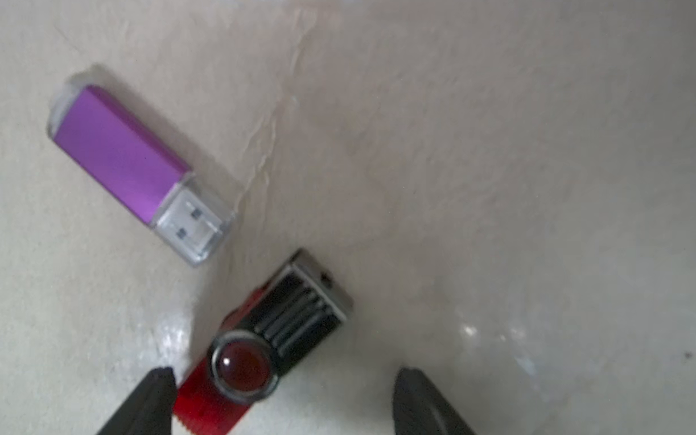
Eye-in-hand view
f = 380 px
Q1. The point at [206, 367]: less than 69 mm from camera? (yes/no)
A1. No.

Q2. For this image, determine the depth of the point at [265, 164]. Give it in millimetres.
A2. Somewhere near 93 mm.

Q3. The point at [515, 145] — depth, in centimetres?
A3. Depth: 9.3 cm.

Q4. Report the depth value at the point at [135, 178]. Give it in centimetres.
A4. Maybe 8.6 cm.

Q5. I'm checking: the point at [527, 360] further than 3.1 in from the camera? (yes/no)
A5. Yes.

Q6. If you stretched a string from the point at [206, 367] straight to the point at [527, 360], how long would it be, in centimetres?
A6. Approximately 7.9 cm.

